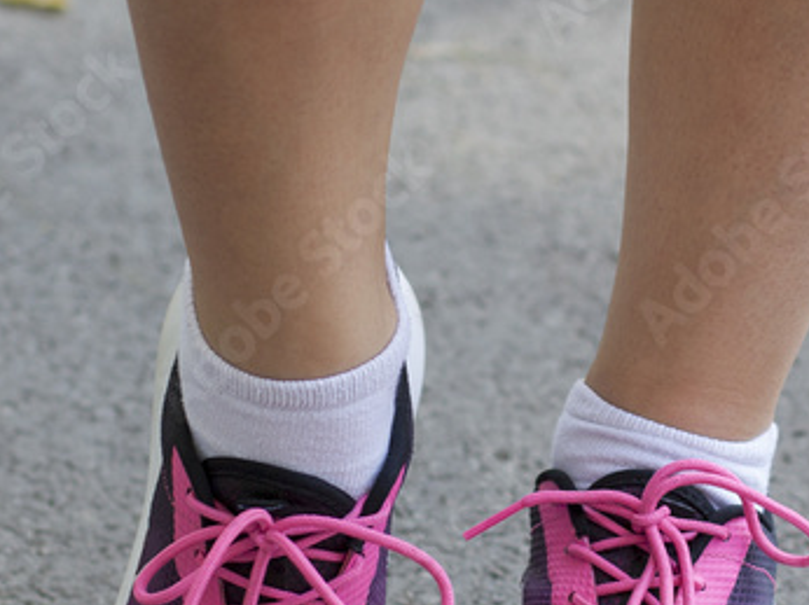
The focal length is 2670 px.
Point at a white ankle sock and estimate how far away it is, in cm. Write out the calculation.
Pixel: (298, 407)
Edge pixels: (183, 402), (396, 409)
Size in pixels = √((396 - 183)² + (409 - 402)²) = 213 px
True size ≈ 6.6 cm
Distance = focal length × true size / size in pixels = 2670 × 6.6 / 213 = 82.7 cm
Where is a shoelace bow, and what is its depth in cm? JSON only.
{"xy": [655, 571], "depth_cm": 85.3}
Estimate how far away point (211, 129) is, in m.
0.772
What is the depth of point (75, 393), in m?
1.047
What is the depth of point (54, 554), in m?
0.966
